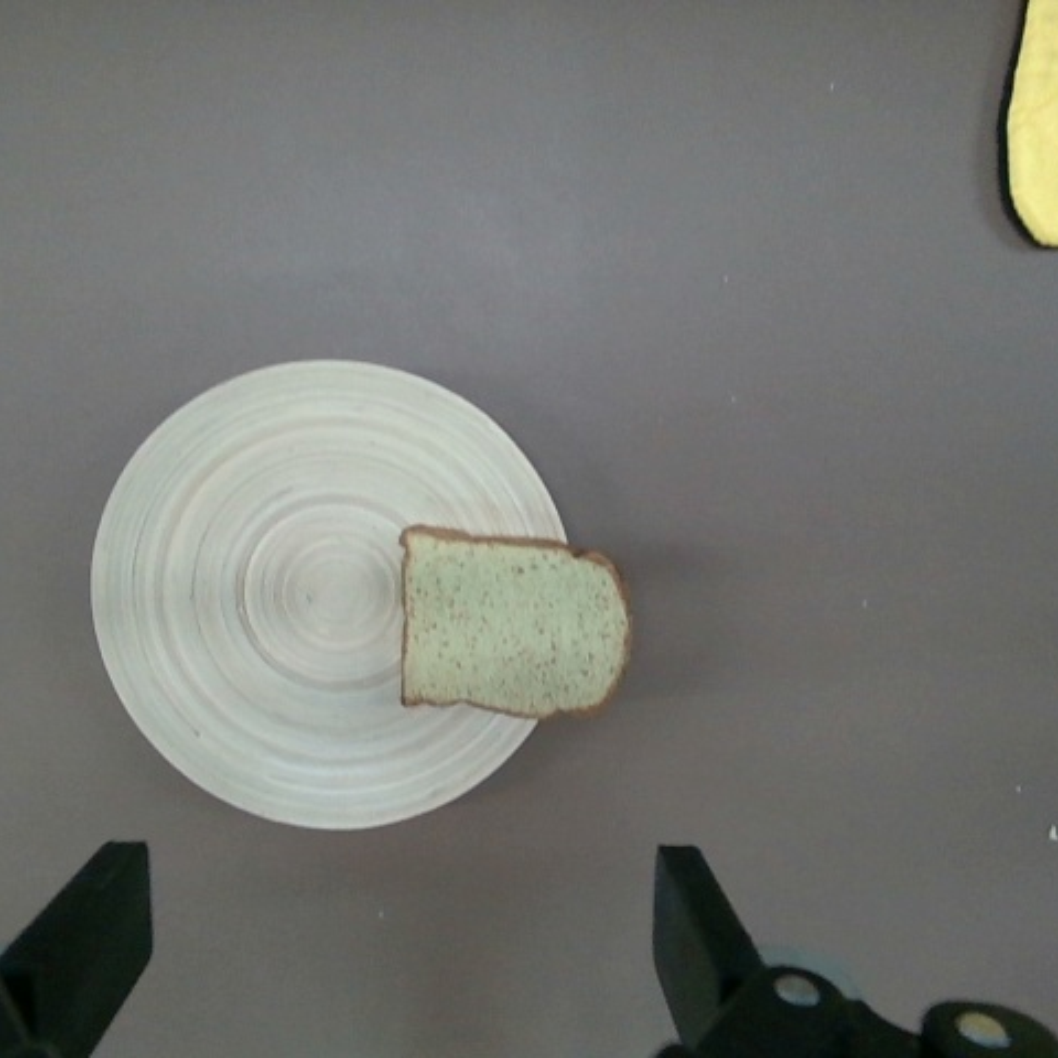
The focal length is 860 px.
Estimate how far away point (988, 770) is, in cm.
59.2
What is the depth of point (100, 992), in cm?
13.1
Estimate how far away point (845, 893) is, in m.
0.606
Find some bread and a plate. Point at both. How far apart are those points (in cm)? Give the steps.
Bread: pixel (514, 622), depth ≈ 51.6 cm
Plate: pixel (245, 560), depth ≈ 54.4 cm
Offset across the image ≈ 17.3 cm
Depth offset = 54.4 − 51.6 = 2.8 cm
Total distance = √(offset across the image² + depth offset²) = √(17.3² + 2.8²) = 17.5 cm
